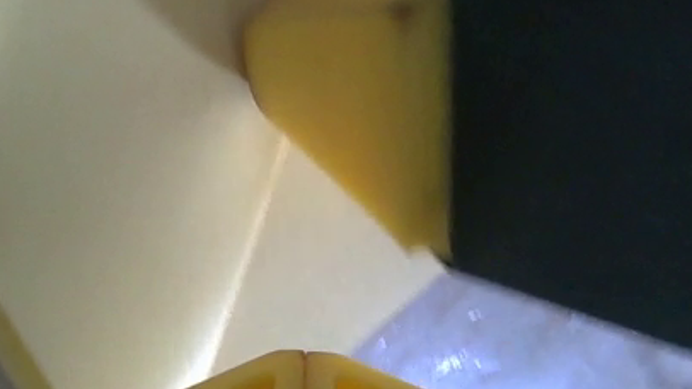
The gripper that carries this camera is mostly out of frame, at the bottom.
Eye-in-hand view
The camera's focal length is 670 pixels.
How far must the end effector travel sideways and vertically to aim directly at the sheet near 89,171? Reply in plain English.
For the TCP to aim directly at the sheet near 89,171, the required in-plane correction is 29 millimetres to the left and 29 millimetres up.
